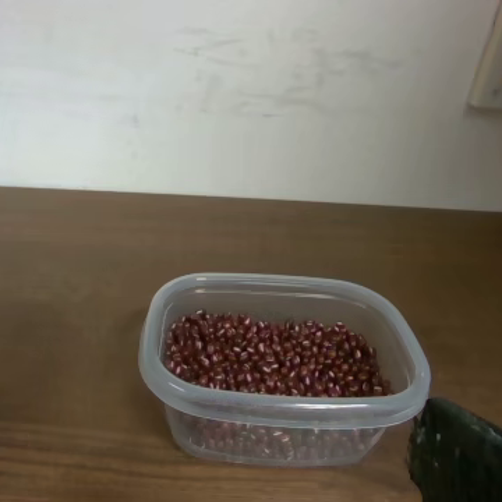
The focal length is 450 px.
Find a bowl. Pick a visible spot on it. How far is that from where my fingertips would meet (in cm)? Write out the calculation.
Where the fingertips would meet: pixel (201, 416), depth ≈ 9.5 cm
Bowl: pixel (229, 426), depth ≈ 23.9 cm
Ahead = object depth - fingertip depth = 23.9 - 9.5 = 14.4 cm
Right of the fingertips ≈ 1.4 cm
Down from the fingertips ≈ 5.8 cm
Straight-line distance = √(ahead² + right² + down²) = √(14.4² + 1.4² + 5.8²) = 15.6 cm
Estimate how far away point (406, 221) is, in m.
0.59
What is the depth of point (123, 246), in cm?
49.4
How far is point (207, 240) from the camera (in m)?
0.51
